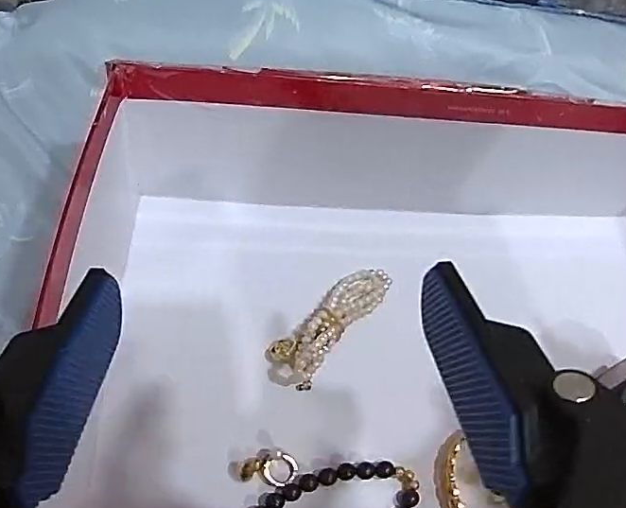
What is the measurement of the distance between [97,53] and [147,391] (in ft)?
0.638

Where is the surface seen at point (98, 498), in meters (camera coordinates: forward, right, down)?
(0.217, -0.085, 0.106)

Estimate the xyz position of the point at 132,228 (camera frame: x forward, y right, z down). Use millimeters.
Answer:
(287, -91, -11)

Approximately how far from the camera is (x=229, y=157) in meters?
0.270

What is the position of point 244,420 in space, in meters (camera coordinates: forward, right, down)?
(0.246, -0.028, 0.073)

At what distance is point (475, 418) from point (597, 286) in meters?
0.254

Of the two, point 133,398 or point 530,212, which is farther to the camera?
point 530,212

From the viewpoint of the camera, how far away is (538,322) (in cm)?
29.1

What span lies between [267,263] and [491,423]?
0.210 metres

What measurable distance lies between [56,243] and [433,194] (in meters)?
0.194

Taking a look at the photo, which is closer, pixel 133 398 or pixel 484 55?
pixel 133 398

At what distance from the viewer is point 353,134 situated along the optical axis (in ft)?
0.854

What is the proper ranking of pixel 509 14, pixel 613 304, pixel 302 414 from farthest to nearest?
pixel 509 14 > pixel 613 304 > pixel 302 414

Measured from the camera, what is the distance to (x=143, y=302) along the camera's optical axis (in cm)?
26.9

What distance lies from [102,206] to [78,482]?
0.115 metres

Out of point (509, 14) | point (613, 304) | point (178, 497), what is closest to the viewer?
point (178, 497)

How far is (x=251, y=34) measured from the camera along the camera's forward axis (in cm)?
30.7

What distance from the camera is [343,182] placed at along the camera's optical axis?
0.953 feet

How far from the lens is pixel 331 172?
0.284m

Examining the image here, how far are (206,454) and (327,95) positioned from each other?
162mm

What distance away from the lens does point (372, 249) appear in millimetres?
301

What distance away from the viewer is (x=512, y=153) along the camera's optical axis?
0.908 feet

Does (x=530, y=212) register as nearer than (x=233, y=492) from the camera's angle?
No
